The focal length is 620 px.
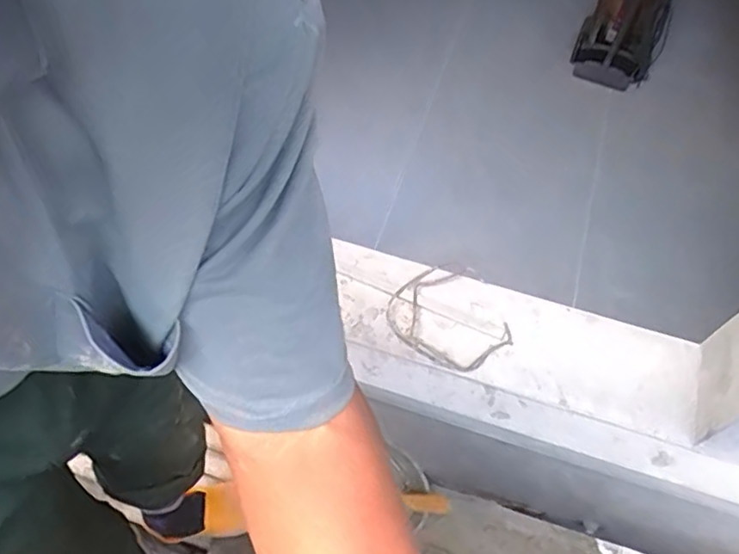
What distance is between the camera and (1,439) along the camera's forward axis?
22.22 inches

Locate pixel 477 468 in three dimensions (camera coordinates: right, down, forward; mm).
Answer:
(344, 609, 1976)

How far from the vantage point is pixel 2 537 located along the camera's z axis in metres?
0.65

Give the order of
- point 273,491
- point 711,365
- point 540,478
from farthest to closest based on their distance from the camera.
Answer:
point 540,478 → point 711,365 → point 273,491

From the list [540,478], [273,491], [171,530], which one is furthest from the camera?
[540,478]

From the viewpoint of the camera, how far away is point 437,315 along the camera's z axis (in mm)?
1493

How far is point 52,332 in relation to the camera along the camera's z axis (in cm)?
30.4

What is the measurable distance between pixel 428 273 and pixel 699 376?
2.175 ft

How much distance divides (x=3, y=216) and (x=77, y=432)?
45.0cm

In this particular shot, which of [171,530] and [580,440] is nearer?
[171,530]

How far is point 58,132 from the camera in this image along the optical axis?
0.714 ft

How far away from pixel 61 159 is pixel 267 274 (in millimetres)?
94

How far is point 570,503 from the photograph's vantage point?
1964 millimetres

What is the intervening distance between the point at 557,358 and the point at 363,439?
3.943 ft

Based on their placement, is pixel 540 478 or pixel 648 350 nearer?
pixel 648 350

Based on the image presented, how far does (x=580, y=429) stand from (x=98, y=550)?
1.00 m

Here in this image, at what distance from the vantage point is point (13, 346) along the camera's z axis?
296mm

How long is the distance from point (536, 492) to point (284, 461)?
1855 millimetres

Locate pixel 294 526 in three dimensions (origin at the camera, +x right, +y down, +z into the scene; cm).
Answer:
(-3.8, 12.7, 31.6)

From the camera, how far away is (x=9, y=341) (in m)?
0.29

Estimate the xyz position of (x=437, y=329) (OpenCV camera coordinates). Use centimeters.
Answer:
(16.1, 12.6, 147.4)

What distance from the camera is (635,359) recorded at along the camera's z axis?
1.46 metres

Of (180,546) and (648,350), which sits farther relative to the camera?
(648,350)
